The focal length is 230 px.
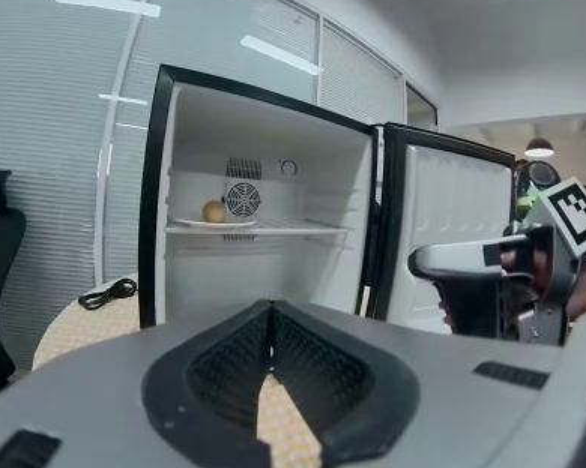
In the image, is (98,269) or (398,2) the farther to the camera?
(398,2)

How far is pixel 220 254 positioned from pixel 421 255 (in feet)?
1.421

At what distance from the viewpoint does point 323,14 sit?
45.60 inches

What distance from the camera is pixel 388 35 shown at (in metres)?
1.622

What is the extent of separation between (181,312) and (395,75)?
244.2cm

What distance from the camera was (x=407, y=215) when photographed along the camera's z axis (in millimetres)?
421

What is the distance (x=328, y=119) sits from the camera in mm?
363

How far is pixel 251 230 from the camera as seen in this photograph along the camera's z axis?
1.200 ft

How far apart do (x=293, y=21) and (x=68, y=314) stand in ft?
5.894

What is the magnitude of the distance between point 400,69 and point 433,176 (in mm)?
2080

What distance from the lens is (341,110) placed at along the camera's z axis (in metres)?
1.416

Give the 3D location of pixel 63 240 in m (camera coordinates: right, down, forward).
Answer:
(-0.939, 0.071, 0.678)

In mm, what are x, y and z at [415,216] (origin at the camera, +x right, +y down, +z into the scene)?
(244, -28, 432)

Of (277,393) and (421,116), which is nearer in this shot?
(277,393)

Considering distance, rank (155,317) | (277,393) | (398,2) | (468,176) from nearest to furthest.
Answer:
(155,317) < (277,393) < (468,176) < (398,2)

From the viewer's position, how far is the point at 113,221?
78.9 centimetres

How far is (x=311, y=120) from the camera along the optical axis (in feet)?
1.154

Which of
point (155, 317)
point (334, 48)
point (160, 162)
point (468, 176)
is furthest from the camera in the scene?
point (334, 48)

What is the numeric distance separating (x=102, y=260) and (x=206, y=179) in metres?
0.746

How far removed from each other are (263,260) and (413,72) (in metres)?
2.618

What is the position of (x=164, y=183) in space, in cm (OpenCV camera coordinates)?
(-16.0, -6.0, 25.0)

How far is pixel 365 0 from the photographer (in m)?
1.394

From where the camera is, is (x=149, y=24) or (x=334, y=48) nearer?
(x=149, y=24)
